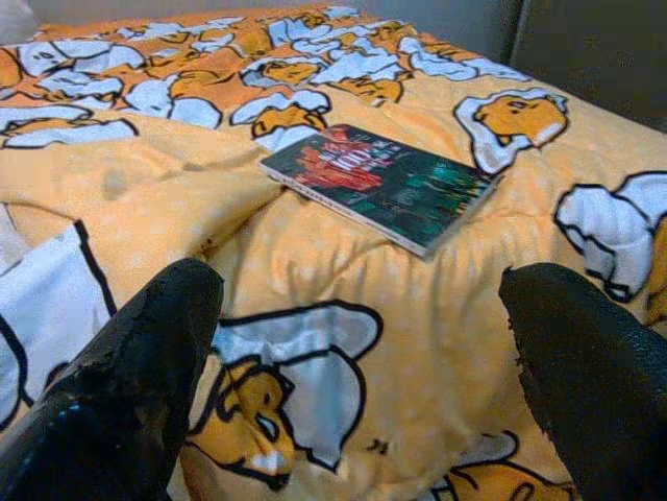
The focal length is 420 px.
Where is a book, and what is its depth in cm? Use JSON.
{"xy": [380, 184], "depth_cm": 40.6}
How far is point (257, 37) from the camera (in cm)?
89.0
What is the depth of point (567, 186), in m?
0.399
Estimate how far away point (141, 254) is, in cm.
27.1
